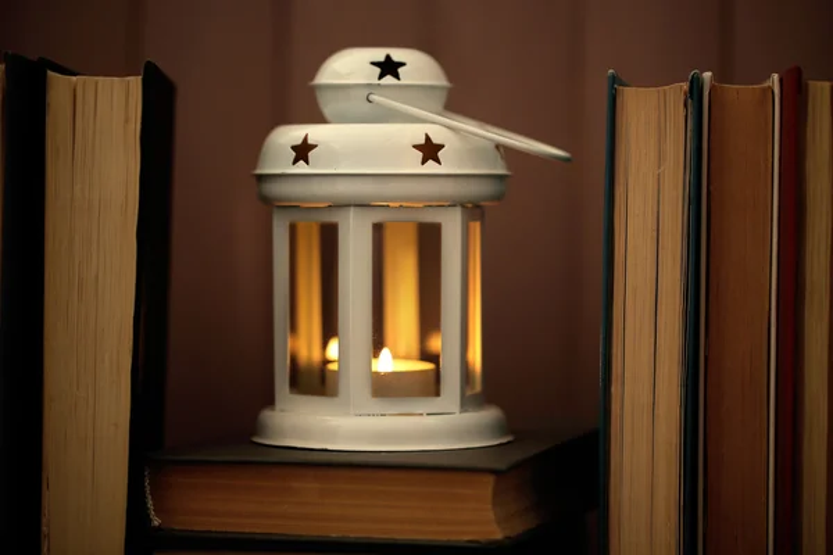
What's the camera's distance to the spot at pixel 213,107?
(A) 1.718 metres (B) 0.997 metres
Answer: B
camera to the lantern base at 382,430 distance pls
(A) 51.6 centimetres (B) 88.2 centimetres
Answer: B
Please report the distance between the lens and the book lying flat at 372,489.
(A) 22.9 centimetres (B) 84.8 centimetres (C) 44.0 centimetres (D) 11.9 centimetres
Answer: B
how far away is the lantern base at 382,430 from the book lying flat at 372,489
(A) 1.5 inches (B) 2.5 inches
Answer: A
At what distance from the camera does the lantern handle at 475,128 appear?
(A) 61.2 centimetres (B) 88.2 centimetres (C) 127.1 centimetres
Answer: B
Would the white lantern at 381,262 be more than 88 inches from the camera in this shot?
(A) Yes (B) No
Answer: B
